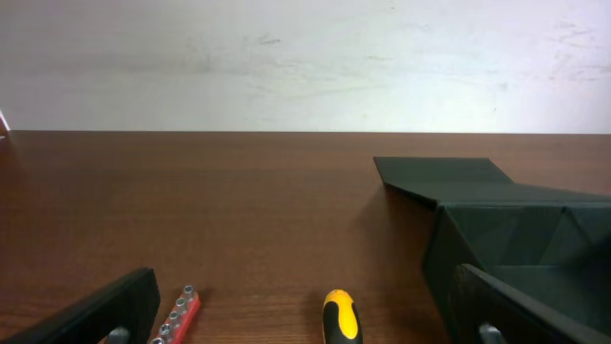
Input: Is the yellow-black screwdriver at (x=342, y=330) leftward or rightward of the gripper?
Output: right
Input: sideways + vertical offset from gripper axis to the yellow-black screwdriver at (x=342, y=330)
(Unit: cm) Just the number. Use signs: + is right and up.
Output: (2.8, -13.7)
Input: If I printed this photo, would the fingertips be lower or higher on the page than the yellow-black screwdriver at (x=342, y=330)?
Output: higher
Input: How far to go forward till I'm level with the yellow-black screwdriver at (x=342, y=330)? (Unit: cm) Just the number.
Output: 8.6
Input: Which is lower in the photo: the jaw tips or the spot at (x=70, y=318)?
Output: the spot at (x=70, y=318)
